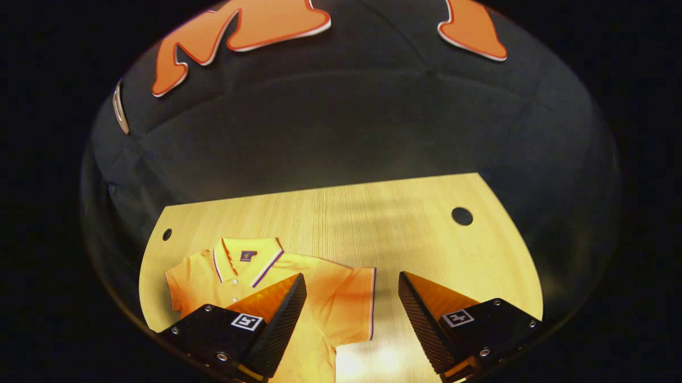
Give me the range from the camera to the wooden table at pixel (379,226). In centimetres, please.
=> 34
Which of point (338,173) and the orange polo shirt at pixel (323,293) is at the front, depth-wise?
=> orange polo shirt at pixel (323,293)
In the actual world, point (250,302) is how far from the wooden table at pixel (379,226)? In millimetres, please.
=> 283
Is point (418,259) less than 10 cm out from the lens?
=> No
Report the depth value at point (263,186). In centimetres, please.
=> 42
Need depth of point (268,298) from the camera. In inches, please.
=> 4
